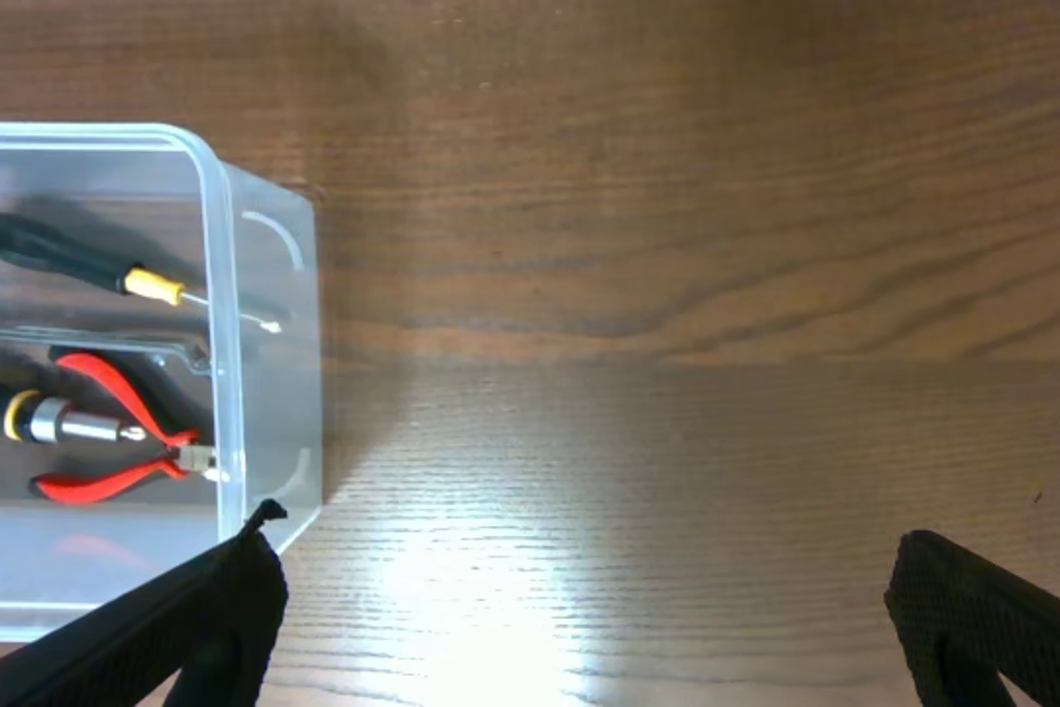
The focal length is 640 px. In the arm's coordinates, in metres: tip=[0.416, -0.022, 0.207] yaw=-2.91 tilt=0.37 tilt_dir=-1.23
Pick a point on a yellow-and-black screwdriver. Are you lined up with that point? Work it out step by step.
Yellow-and-black screwdriver: at (26, 242)
Where the gripper would land: (601, 395)
Error right in the picture ≈ -0.285 m
Error up in the picture ≈ 0.072 m
Picture right, in the arm's axes = (cos(yaw), sin(yaw)) = (cos(-2.91), sin(-2.91)) = (-0.973, -0.230)
Picture up, in the arm's axes = (-sin(yaw), cos(yaw)) = (0.230, -0.973)
Move = error right × picture right + error up × picture up = -0.285 × (-0.973, -0.230) + 0.072 × (0.230, -0.973) = (0.294, -0.005) m
New position = tip + move = (0.416, -0.022) + (0.294, -0.005) = (0.710, -0.027) m
Length of the move = √(0.294² + (-0.005)²) = 0.294 m
Lined up (within 0.02 m)? 0.294 ≥ 0.02, so no
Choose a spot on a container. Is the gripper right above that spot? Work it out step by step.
Container: at (130, 185)
Where the gripper would land: (601, 395)
Error right in the picture ≈ -0.235 m
Error up in the picture ≈ 0.102 m
Picture right, in the arm's axes = (cos(yaw), sin(yaw)) = (cos(-2.91), sin(-2.91)) = (-0.973, -0.230)
Picture up, in the arm's axes = (-sin(yaw), cos(yaw)) = (0.230, -0.973)
Move = error right × picture right + error up × picture up = -0.235 × (-0.973, -0.230) + 0.102 × (0.230, -0.973) = (0.252, -0.045) m
New position = tip + move = (0.416, -0.022) + (0.252, -0.045) = (0.668, -0.067) m
Length of the move = √(0.252² + (-0.045)²) = 0.256 m
Lined up (within 0.02 m)? 0.256 ≥ 0.02, so no
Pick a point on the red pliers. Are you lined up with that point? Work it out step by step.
Red pliers: at (187, 460)
Where the gripper would land: (601, 395)
Error right in the picture ≈ -0.206 m
Error up in the picture ≈ -0.036 m
Picture right, in the arm's axes = (cos(yaw), sin(yaw)) = (cos(-2.91), sin(-2.91)) = (-0.973, -0.230)
Picture up, in the arm's axes = (-sin(yaw), cos(yaw)) = (0.230, -0.973)
Move = error right × picture right + error up × picture up = -0.206 × (-0.973, -0.230) + (-0.036) × (0.230, -0.973) = (0.192, 0.082) m
New position = tip + move = (0.416, -0.022) + (0.192, 0.082) = (0.608, 0.060) m
Length of the move = √(0.192² + 0.082²) = 0.209 m
Lined up (within 0.02 m)? 0.209 ≥ 0.02, so no
